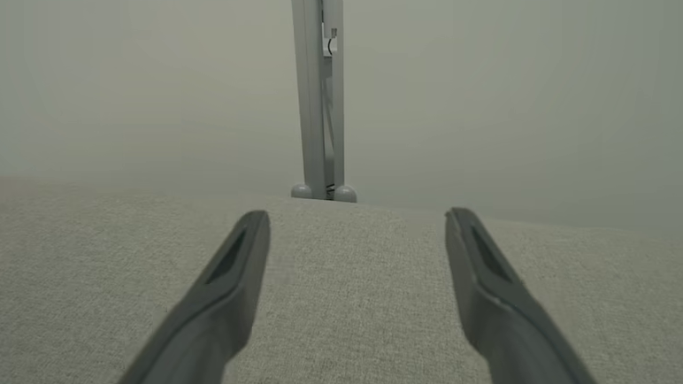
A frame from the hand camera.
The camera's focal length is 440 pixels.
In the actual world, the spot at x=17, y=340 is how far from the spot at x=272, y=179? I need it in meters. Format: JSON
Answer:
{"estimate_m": 0.517}
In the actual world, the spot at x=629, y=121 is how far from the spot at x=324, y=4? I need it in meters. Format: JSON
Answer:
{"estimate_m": 0.456}
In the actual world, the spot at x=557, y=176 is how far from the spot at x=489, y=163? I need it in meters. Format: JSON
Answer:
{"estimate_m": 0.101}
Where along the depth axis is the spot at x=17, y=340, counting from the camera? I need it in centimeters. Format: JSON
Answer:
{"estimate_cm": 26.7}
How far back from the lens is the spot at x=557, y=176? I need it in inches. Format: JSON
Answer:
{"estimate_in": 25.3}
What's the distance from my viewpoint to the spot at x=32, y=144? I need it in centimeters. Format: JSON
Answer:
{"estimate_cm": 85.8}
